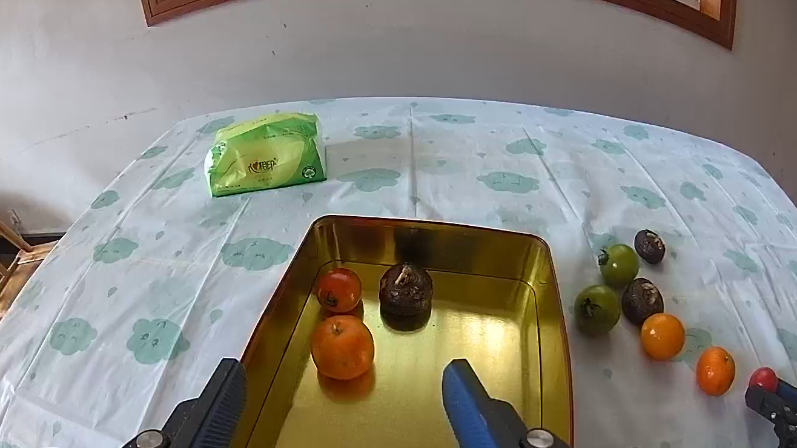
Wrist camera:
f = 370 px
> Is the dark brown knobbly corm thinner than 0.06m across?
Yep
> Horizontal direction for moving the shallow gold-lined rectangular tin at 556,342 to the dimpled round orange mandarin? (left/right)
Left
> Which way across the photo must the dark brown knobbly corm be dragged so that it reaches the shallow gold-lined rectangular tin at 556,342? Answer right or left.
Right
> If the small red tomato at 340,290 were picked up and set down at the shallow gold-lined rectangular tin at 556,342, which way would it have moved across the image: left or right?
Right
